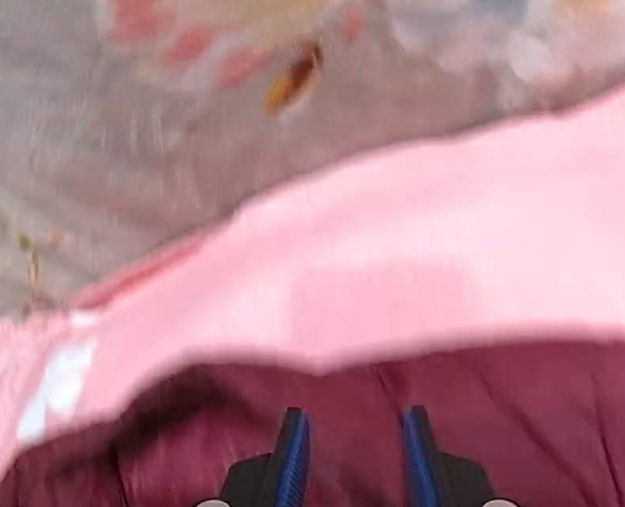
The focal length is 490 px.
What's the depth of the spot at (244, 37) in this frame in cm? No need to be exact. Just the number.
25

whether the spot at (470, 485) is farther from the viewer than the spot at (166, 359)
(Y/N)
N

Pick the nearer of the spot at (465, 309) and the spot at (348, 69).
spot at (465, 309)

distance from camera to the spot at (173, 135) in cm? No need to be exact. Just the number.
30

